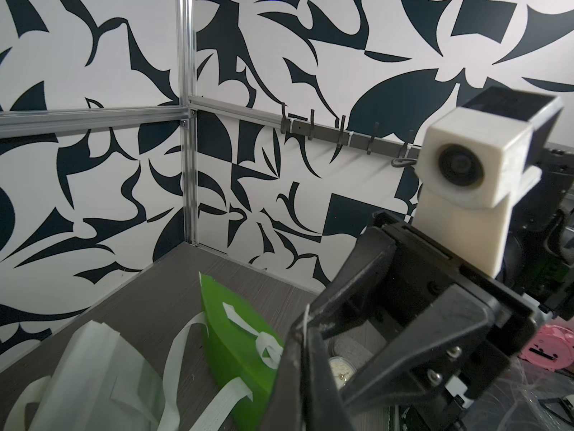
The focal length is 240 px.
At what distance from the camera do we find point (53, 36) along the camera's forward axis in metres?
0.43

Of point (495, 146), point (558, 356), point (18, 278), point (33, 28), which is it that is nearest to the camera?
point (495, 146)

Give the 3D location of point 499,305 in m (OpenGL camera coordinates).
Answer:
(0.109, -0.043, -0.119)

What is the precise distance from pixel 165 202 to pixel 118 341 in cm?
54.3

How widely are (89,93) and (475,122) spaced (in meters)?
0.66

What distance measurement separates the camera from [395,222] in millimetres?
172

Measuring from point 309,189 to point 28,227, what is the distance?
24.05 inches

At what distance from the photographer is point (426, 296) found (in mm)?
141

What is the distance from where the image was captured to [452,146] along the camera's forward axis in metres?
0.10

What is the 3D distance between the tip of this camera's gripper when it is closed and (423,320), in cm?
6.4

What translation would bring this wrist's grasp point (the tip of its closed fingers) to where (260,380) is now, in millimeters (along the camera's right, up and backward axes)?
(-13, 3, 25)

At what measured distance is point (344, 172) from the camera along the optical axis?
2.140ft

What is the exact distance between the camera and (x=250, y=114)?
67.2 cm

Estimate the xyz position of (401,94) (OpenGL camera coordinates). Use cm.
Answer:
(26.7, 26.4, -53.8)

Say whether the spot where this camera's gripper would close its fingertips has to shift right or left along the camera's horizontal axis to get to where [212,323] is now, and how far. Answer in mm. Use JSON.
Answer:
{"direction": "left", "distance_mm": 108}

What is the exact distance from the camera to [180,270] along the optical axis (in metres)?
0.77

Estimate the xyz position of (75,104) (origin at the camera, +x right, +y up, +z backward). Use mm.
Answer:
(-416, 206, -490)

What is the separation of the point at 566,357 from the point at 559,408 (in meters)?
0.13

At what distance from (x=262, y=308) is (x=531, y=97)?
678 mm

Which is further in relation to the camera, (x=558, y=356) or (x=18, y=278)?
(x=558, y=356)

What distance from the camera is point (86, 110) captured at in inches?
19.62

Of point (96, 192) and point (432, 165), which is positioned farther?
point (96, 192)

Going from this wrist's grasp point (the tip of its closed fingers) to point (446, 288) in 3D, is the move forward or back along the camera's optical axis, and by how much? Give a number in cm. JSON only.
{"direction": "forward", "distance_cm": 3.3}

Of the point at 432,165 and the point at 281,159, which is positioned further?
the point at 281,159

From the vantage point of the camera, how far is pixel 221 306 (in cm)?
39.4

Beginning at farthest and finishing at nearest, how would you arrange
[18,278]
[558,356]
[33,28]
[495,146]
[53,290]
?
1. [558,356]
2. [53,290]
3. [18,278]
4. [33,28]
5. [495,146]

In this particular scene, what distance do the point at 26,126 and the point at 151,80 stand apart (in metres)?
0.28
